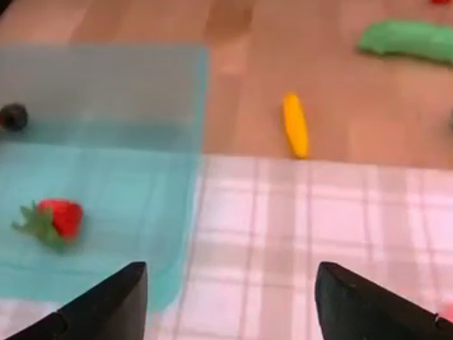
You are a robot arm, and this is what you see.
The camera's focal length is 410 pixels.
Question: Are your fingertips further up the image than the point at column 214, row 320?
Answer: yes

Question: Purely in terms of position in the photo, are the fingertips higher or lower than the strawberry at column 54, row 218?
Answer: lower

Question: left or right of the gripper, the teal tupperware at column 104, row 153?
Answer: left

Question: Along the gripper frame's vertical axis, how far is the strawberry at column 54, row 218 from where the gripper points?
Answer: 0.040 m down

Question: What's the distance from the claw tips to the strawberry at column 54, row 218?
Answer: 0.186 m

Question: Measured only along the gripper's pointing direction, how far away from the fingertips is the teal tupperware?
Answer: 0.237 m

